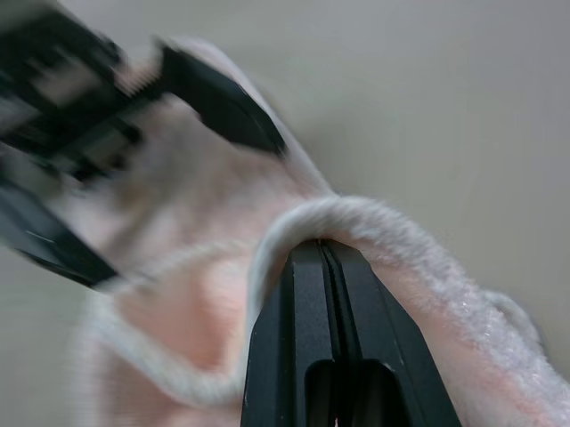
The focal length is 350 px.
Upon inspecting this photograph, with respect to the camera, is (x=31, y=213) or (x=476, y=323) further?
(x=31, y=213)

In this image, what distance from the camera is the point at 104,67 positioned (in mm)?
148

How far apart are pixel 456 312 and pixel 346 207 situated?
1.47 inches

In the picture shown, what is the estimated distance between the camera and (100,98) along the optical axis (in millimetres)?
150

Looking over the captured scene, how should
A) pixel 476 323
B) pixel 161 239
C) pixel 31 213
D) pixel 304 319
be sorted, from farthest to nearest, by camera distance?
pixel 161 239
pixel 31 213
pixel 476 323
pixel 304 319

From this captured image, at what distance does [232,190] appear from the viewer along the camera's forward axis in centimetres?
17.9

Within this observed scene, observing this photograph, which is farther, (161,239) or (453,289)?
(161,239)

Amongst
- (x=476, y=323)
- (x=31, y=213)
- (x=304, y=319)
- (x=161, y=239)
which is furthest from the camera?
(x=161, y=239)

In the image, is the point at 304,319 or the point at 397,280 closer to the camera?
the point at 304,319

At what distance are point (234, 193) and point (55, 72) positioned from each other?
90 millimetres

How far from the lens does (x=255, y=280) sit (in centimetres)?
8.7

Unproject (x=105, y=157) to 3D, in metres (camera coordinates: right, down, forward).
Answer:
(-0.087, -0.028, 0.170)

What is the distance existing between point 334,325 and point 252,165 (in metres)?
0.130

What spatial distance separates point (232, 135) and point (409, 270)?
0.355 feet

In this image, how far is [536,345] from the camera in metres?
0.119

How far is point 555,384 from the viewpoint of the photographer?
8.2 cm

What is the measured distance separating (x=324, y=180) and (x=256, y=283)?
0.095 metres

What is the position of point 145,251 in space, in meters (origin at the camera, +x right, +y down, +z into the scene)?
(-0.066, 0.018, 0.167)

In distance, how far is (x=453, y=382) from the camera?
3.35 inches

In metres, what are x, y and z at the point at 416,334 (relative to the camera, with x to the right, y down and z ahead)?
(0.024, 0.022, 0.064)

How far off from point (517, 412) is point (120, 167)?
0.192 m

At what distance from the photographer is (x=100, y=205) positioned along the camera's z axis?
182 mm

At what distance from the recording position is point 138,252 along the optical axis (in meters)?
0.167
